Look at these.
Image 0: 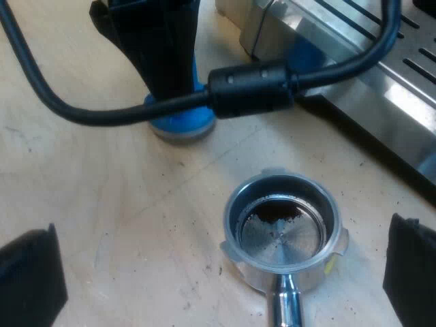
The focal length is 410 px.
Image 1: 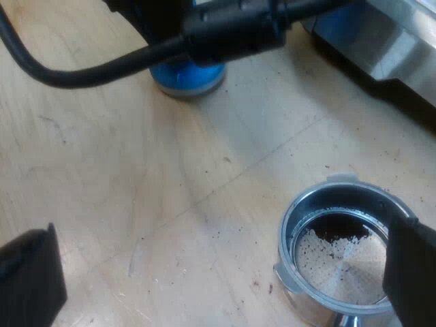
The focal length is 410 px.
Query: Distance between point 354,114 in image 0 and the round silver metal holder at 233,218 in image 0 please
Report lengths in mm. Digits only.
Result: 104
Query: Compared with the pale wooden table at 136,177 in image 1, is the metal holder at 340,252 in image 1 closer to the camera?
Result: yes
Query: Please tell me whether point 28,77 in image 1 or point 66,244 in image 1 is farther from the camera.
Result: point 28,77 in image 1
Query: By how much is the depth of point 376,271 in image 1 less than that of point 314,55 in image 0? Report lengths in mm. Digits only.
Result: 66
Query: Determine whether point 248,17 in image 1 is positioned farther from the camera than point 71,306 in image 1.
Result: no
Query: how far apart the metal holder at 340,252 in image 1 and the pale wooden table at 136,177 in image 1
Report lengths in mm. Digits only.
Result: 119
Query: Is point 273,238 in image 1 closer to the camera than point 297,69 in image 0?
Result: yes
